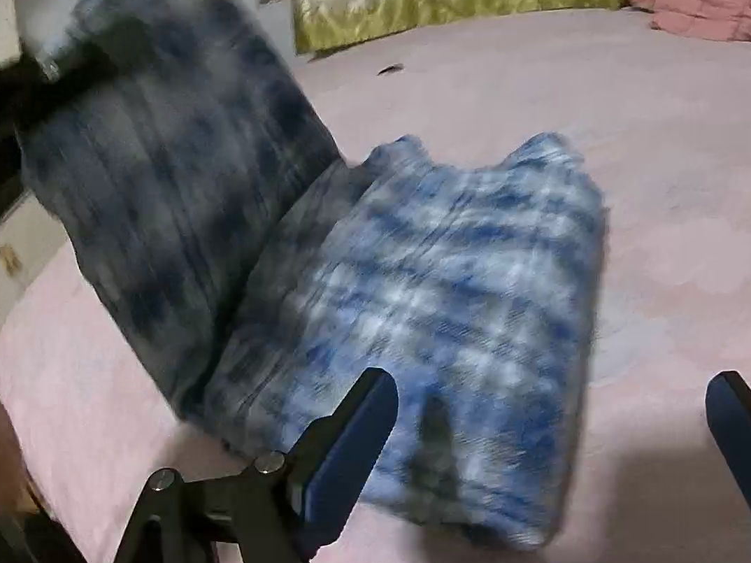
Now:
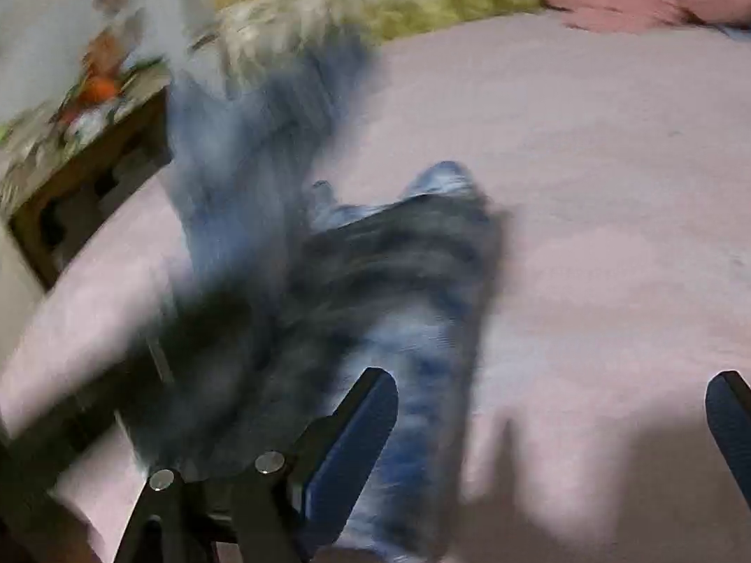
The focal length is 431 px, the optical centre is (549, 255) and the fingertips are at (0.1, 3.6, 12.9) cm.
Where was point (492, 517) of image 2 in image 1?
[613, 493]
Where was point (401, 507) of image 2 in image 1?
[527, 478]
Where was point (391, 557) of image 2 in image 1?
[510, 533]
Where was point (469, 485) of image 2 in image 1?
[590, 457]
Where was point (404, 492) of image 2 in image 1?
[531, 461]
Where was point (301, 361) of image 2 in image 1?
[409, 304]
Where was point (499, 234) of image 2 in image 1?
[607, 211]
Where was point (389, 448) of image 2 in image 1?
[515, 414]
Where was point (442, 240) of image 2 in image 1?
[563, 205]
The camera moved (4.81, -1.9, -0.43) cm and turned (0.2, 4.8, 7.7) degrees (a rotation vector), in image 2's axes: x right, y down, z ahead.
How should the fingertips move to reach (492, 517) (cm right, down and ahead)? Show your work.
In image 1: (613, 493)
Lens distortion: too large to triangulate
Estimated depth ≈ 15.6 cm
Right of the camera ≈ -2.4 cm
Down from the camera ≈ 11.0 cm
From the fingertips = (right, down, depth) − fingertips = (-2.4, 11.0, 15.6) − (0.1, 3.6, 12.9) = (-2.5, 7.4, 2.7) cm
Between the fingers? no
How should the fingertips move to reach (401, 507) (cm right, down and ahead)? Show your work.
In image 1: (527, 478)
Lens distortion: too large to triangulate
Estimated depth ≈ 13.5 cm
Right of the camera ≈ -5.6 cm
Down from the camera ≈ 9.5 cm
From the fingertips = (right, down, depth) − fingertips = (-5.6, 9.5, 13.5) − (0.1, 3.6, 12.9) = (-5.7, 5.9, 0.6) cm
Between the fingers? no
